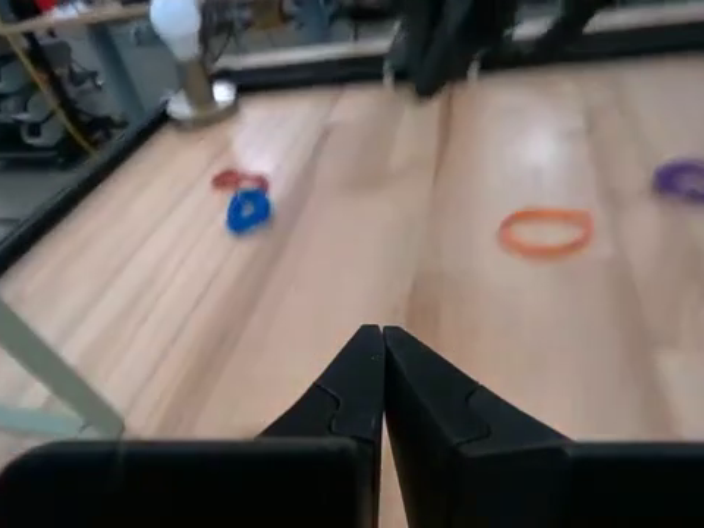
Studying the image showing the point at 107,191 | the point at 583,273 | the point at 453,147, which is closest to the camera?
the point at 583,273

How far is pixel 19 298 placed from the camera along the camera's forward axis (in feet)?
1.33

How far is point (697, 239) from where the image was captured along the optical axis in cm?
32.4

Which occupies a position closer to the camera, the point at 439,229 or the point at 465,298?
the point at 465,298

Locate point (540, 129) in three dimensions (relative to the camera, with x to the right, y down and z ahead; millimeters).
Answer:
(186, -132, 473)

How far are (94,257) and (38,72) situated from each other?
2715 mm

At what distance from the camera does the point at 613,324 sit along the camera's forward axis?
283 millimetres

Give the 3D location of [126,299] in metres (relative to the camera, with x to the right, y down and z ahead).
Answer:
(-0.183, 0.029, 0.379)

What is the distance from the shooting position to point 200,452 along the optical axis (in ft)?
0.11

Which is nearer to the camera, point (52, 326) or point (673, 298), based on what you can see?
point (673, 298)

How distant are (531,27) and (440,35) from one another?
1.435 feet

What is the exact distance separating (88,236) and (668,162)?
0.53 meters

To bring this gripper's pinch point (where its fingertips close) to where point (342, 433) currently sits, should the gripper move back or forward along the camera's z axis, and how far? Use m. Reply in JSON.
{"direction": "back", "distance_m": 0.049}

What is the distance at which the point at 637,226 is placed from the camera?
1.129ft

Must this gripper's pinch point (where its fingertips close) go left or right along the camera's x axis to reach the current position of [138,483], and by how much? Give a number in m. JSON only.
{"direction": "left", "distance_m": 0.023}

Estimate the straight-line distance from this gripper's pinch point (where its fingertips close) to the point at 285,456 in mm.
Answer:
76

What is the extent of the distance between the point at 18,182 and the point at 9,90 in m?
0.53

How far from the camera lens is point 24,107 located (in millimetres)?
2556

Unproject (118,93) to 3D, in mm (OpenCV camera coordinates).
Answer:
(-1333, -973, 2660)

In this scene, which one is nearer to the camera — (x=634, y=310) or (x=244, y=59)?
(x=634, y=310)

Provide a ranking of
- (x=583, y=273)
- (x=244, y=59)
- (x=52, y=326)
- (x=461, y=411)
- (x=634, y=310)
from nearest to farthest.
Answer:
(x=461, y=411), (x=634, y=310), (x=583, y=273), (x=52, y=326), (x=244, y=59)

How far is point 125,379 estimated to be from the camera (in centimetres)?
31.3

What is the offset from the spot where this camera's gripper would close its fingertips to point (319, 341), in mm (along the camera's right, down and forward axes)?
(-29, 31, 202)

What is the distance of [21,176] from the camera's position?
9.122 feet

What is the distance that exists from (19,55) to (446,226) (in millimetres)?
2865

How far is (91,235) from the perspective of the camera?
467 mm

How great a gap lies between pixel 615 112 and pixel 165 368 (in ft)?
1.55
